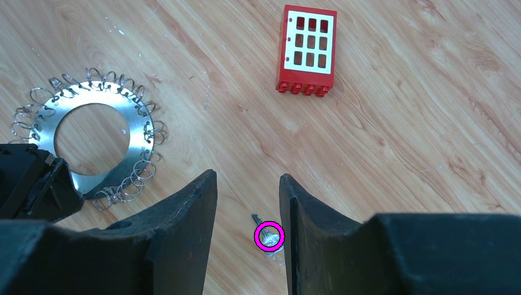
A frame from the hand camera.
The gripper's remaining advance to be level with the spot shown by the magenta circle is 1.3 in.
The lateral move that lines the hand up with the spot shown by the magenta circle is 0.7 in to the right.
